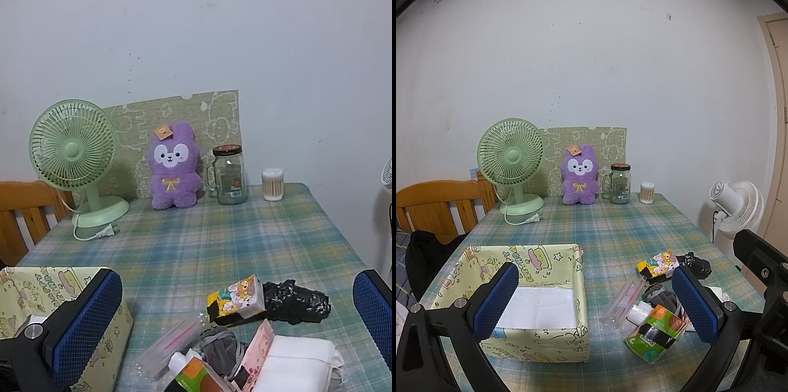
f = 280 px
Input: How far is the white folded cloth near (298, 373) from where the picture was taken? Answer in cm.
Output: around 21.8 cm
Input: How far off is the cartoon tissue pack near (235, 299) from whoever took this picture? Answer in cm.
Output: around 32.6 cm
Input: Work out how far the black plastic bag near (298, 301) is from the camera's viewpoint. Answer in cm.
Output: around 30.7 cm
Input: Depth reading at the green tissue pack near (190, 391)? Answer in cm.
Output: around 21.0 cm
